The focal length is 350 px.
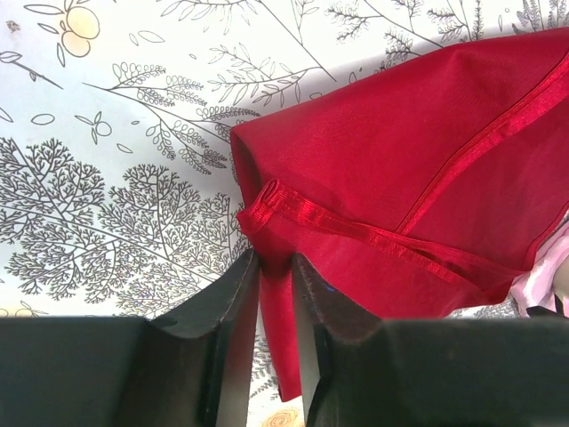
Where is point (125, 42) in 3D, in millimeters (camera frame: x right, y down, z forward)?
(-55, -63, 125)

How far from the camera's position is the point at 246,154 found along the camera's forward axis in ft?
0.514

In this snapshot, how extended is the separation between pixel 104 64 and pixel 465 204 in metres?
0.238

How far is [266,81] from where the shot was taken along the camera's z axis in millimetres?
152

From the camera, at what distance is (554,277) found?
1.171 feet

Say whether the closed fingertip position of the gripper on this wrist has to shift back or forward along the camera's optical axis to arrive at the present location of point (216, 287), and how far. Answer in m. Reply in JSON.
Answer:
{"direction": "back", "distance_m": 0.050}

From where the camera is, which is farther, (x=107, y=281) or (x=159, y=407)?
(x=107, y=281)

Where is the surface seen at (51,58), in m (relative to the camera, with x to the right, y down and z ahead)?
(-0.078, -0.055, 0.119)

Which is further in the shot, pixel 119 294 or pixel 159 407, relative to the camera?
pixel 119 294

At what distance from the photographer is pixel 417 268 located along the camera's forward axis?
0.261m

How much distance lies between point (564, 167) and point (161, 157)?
30.4 centimetres

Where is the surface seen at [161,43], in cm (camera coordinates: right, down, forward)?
(-4.4, -6.5, 13.0)

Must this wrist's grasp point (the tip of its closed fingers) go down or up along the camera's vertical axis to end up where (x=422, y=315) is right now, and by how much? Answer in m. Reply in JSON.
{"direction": "down", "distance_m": 0.066}

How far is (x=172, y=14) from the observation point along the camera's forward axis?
12.7 cm

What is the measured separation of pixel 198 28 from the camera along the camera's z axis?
0.132 metres

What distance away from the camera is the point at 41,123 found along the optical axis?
12.7 cm

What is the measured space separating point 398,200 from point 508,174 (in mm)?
100

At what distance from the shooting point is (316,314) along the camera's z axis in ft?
0.271

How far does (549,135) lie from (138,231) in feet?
0.912

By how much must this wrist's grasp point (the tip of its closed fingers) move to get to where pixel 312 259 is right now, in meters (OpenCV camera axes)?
(0.022, 0.007, 0.055)

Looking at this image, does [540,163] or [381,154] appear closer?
[381,154]

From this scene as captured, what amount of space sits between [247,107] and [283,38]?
1.25 inches

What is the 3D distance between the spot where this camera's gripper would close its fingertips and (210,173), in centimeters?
5.0

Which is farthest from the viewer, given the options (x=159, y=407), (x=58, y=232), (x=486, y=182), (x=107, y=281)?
(x=486, y=182)

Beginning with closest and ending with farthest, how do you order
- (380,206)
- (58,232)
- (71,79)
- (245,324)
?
(245,324), (71,79), (58,232), (380,206)

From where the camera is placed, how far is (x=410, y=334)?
0.032 metres

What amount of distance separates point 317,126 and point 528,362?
14.1cm
